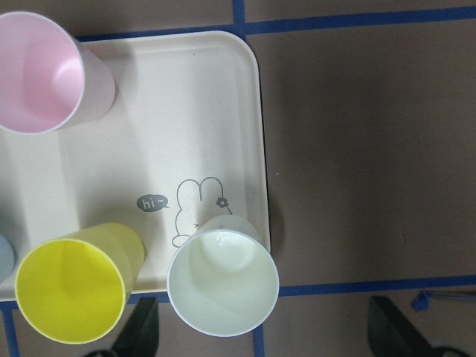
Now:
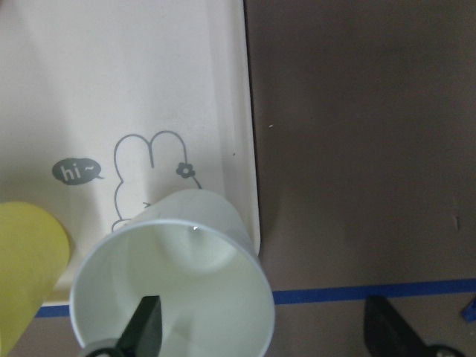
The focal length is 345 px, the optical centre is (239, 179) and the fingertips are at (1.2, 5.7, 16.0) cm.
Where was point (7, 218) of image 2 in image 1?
[115, 232]
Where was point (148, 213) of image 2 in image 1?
[203, 228]
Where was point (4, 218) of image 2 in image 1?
[113, 232]
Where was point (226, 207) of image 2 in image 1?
[249, 225]
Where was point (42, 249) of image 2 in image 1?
[135, 252]
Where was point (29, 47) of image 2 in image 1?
[129, 126]
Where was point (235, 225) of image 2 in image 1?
[255, 235]
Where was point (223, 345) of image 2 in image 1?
[249, 310]
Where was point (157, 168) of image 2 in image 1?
[204, 201]
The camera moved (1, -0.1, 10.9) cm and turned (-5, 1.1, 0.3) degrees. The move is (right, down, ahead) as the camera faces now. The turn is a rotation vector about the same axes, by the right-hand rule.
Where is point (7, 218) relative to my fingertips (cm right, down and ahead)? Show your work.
Same point in image 1: (115, 232)
Lens distortion: small
Corrected for the turn = (115, 232) rotated by (5, -1.1, -0.3) degrees = (109, 202)
Disparity in x = 109 - 7 = 102 px
Pixels from centre = 109 - 239 = -130 px
Depth = (focal length * move right - pixels from centre * move ahead) / disparity = (345 * 1 - (-130) * 10.9) / 102 = (345 - (-1417)) / 102 = 1762 / 102 = 17.3 cm
Right of the camera = (x - centre x) * depth / focal length = (7 - 239) * 17.3 / 345 = -11.6 cm
Down from the camera = (y - centre y) * depth / focal length = (218 - 179) * 17.3 / 345 = 2.0 cm
From the fingertips = (right, down, depth) - fingertips = (-11.6, 2.0, 17.3) - (1.2, 5.7, 16.0) = (-12.8, -3.7, 1.3) cm
If I closed now, would that point be between the fingertips? no
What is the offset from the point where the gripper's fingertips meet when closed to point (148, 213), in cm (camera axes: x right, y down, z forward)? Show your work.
Same point in image 1: (203, 228)
Lens distortion: small
Corrected for the turn = (203, 228) rotated by (5, -1.1, -0.3) degrees = (197, 198)
Disparity in x = 197 - 148 = 49 px
Pixels from centre = 197 - 239 = -42 px
Depth = (focal length * move right - pixels from centre * move ahead) / disparity = (345 * 1 - (-42) * 10.9) / 49 = (345 - (-457.8)) / 49 = 802.8 / 49 = 16.4 cm
Right of the camera = (x - centre x) * depth / focal length = (148 - 239) * 16.4 / 345 = -4.3 cm
Down from the camera = (y - centre y) * depth / focal length = (213 - 179) * 16.4 / 345 = 1.6 cm
From the fingertips = (right, down, depth) - fingertips = (-4.3, 1.6, 16.4) - (1.2, 5.7, 16.0) = (-5.5, -4.1, 0.4) cm
If I closed now, would that point be between the fingertips? no
